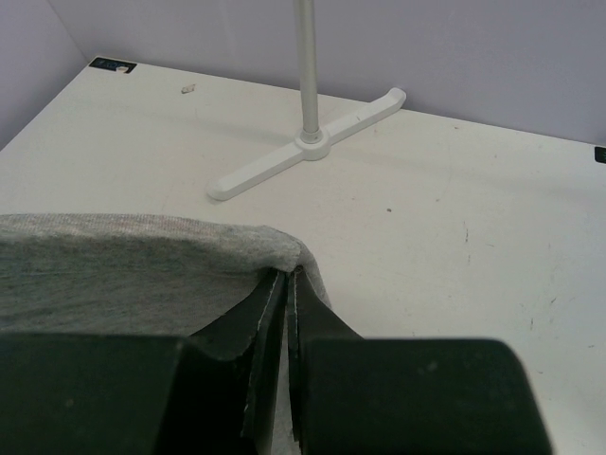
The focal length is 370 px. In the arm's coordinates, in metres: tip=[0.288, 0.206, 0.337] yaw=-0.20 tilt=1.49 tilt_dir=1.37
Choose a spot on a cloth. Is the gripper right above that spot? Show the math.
Cloth: at (201, 260)
Spot straight below the gripper: (287, 274)
Gap right in the image ≈ -0.033 m
Gap up in the image ≈ 0.003 m
Image right, in the arm's axes = (cos(yaw), sin(yaw)) = (cos(-0.20), sin(-0.20)) = (0.980, -0.199)
Image up, in the arm's axes = (-sin(yaw), cos(yaw)) = (0.199, 0.980)
Move = gap right · image right + gap up · image up = -0.033 · (0.980, -0.199) + 0.003 · (0.199, 0.980) = (-0.032, 0.010) m
Goal = tip + move = (0.288, 0.206) + (-0.032, 0.010) = (0.256, 0.216) m
Length of the move = √((-0.032)² + 0.010²) = 0.034 m
Lined up (within 0.02 m)? 0.034 ≥ 0.02, so no
